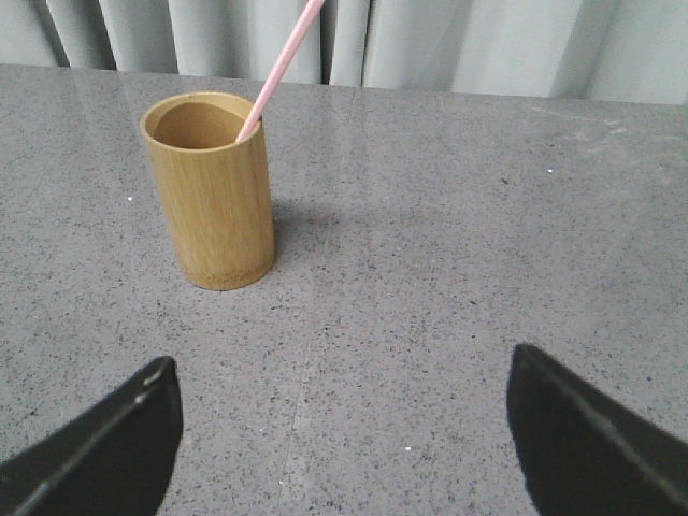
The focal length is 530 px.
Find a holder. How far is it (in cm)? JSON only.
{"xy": [212, 194], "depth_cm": 35.0}
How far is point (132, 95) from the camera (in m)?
0.649
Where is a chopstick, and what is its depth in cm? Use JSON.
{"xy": [282, 65], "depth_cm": 33.2}
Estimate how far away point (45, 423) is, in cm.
33.2
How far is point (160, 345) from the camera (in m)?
0.377
